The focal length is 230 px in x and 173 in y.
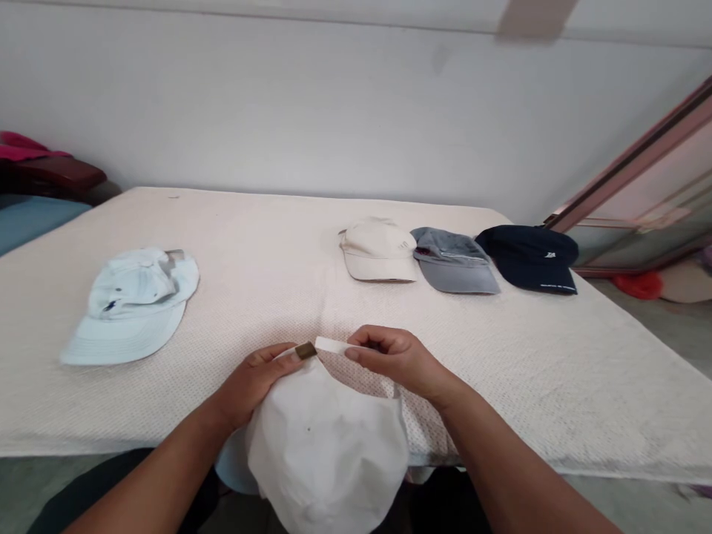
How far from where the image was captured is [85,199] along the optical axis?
0.569 m

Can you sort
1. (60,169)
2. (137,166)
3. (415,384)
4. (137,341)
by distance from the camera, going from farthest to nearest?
(137,166)
(60,169)
(137,341)
(415,384)

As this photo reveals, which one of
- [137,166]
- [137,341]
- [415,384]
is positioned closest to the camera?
[415,384]

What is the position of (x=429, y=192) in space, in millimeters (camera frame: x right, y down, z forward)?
(245, -344, 865)

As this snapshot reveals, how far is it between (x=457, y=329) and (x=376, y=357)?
0.262m

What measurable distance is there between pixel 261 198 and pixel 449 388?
77.8cm

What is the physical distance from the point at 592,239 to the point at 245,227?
149.0cm

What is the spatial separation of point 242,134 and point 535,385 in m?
0.978

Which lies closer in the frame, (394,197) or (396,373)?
(396,373)

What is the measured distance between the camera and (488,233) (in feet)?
2.225

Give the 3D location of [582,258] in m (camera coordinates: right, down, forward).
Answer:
(1.058, -0.054, 1.313)

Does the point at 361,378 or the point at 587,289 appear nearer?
the point at 361,378

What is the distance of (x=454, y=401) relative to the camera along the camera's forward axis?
233 mm

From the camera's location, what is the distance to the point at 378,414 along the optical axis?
9.16 inches

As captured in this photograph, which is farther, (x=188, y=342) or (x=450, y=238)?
(x=450, y=238)

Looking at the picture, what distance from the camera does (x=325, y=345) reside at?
25.3 centimetres

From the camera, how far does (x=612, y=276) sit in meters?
1.431

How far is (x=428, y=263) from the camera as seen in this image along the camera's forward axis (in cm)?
56.9

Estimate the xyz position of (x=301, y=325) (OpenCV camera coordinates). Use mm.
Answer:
(-95, 134, 391)

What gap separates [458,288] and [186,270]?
555mm

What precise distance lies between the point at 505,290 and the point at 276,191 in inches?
29.42

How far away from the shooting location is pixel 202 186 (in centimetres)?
72.3

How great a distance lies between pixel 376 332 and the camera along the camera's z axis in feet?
0.871
